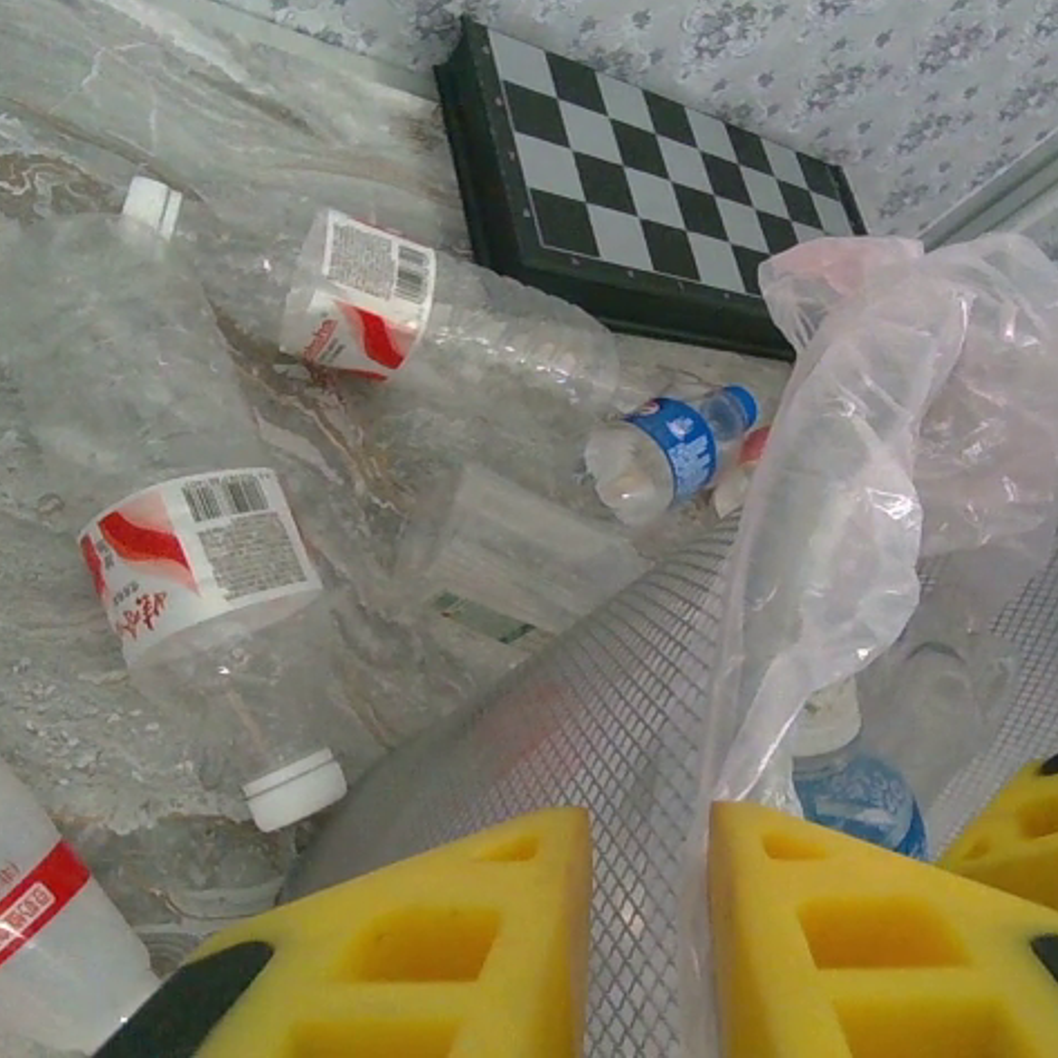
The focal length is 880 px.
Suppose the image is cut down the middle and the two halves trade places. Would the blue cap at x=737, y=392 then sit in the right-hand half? No
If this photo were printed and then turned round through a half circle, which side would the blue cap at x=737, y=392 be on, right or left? Left
